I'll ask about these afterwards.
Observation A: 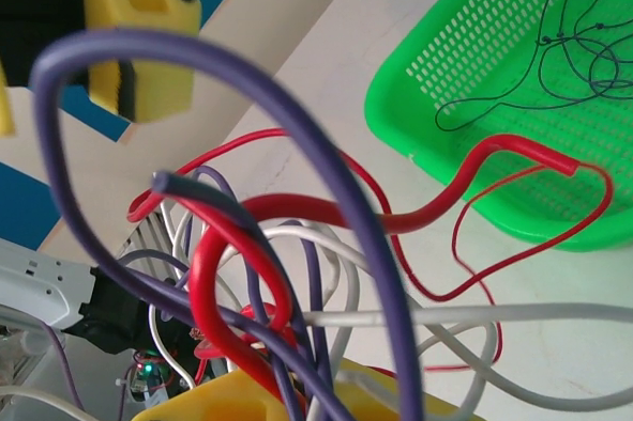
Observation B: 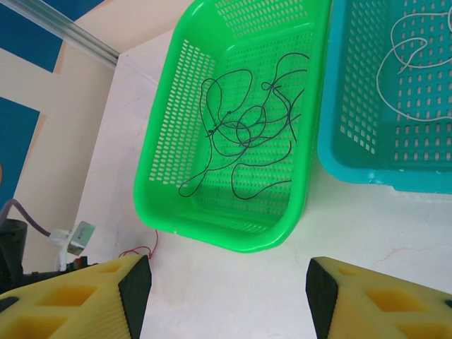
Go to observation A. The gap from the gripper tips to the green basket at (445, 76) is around 383mm.
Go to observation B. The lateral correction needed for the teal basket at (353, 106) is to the right.
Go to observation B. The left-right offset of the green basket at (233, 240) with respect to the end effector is 6mm right.
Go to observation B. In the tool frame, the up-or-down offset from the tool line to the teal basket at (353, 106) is 5mm up.
